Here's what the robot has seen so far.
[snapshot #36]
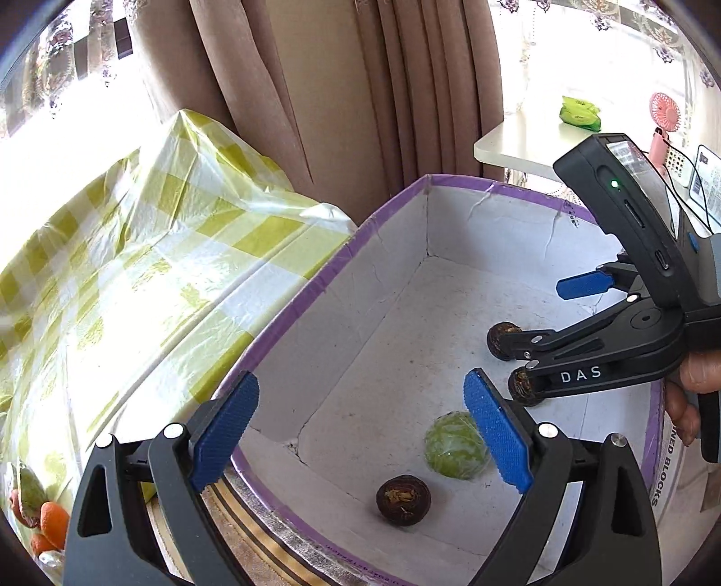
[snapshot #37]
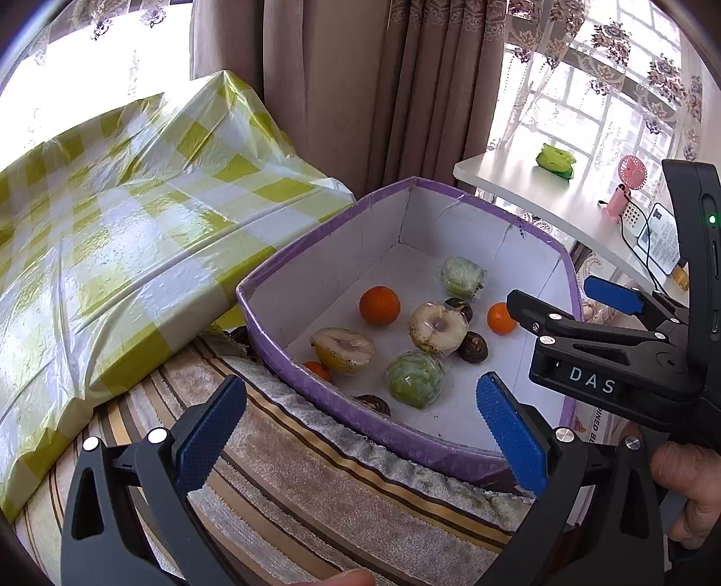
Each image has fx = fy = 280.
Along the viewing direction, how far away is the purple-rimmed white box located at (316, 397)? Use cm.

It's about 15.1 centimeters away.

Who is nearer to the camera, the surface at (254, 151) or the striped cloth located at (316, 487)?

It's the striped cloth located at (316, 487).

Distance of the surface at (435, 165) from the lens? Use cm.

The camera is 73.3 centimeters from the surface at (435, 165).

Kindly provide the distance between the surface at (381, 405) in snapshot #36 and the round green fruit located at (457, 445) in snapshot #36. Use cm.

Estimated: 8.3 centimeters.

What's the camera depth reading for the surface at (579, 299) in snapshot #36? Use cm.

Roughly 26.0 centimeters.

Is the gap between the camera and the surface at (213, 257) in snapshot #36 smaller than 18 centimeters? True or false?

false

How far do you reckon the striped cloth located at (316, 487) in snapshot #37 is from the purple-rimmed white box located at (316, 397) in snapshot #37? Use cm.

Somewhere around 5.7 centimeters.

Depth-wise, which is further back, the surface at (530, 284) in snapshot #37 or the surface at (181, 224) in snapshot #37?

The surface at (530, 284) in snapshot #37 is further away.

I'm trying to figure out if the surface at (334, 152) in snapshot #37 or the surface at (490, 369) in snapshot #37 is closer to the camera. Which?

Going with the surface at (490, 369) in snapshot #37.

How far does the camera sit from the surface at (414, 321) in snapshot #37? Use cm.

Roughly 29.2 centimeters from the viewpoint.

